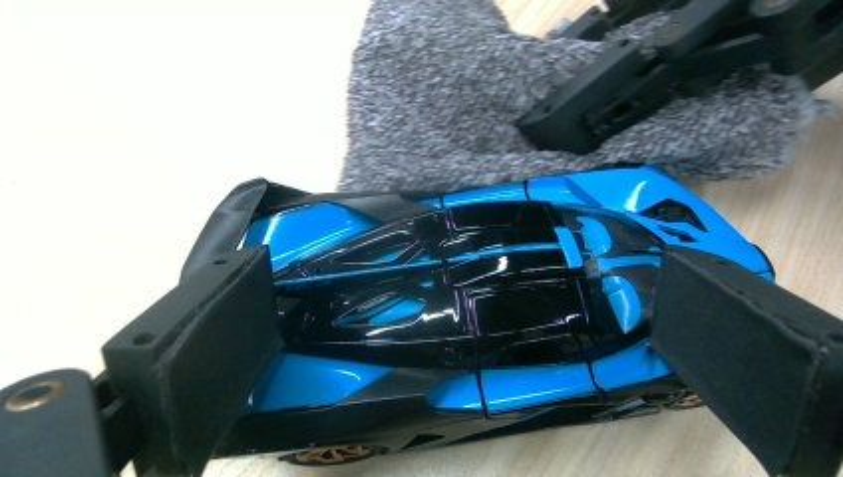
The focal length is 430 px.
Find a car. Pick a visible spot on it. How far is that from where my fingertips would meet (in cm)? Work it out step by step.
Where the fingertips would meet: pixel (458, 267), depth ≈ 11.4 cm
Car: pixel (464, 297), depth ≈ 9.9 cm
Forward = object depth − fingertip depth = 9.9 − 11.4 = -1.5 cm
Right of the fingertips ≈ 0.0 cm
Down from the fingertips ≈ 0.6 cm
Distance = √(forward² + right² + down²) = √((-1.5)² + 0.0² + 0.6²) = 1.6 cm
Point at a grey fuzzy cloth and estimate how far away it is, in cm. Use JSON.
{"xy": [452, 74], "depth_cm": 13.3}
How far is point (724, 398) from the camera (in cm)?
6.9
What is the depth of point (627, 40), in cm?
11.9
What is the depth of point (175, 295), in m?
0.066
